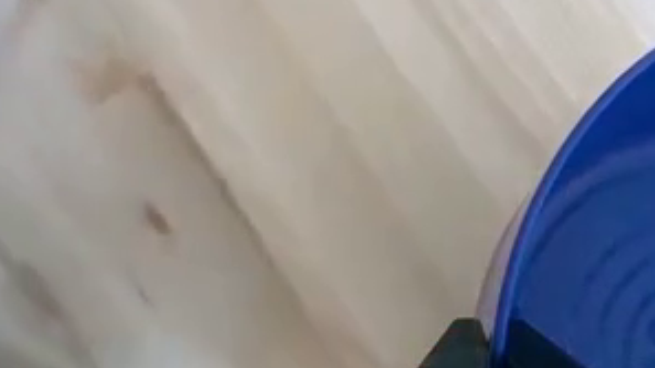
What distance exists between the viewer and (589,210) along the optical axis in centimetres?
13.5

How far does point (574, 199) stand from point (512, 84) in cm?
14.1

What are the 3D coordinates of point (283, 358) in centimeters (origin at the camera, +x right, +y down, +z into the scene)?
(-2.2, 9.3, 38.2)

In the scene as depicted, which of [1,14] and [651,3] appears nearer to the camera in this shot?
[651,3]

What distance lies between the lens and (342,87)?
263 millimetres

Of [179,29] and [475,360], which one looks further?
[179,29]

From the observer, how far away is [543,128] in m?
0.265

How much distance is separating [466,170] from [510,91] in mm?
36

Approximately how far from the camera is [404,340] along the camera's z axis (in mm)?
244

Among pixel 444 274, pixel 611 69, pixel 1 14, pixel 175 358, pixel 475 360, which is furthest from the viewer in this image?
pixel 1 14

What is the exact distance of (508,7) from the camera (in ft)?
0.904

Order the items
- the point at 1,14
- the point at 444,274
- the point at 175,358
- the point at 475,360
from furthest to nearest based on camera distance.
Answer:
the point at 1,14 → the point at 175,358 → the point at 444,274 → the point at 475,360

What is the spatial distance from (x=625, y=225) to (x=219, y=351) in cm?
28.2

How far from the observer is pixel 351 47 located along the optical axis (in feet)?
0.875

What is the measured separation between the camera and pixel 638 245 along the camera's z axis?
0.444ft

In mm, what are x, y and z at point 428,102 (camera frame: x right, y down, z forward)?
(38, -30, 264)

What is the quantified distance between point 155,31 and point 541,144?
0.144m

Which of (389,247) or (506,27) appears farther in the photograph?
(506,27)

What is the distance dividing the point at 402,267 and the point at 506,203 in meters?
0.046

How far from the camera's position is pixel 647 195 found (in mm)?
136

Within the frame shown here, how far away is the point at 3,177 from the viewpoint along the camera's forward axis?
39.4 cm

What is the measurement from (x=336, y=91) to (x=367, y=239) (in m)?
0.054

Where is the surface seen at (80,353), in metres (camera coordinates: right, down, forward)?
(-0.122, 0.086, 0.377)
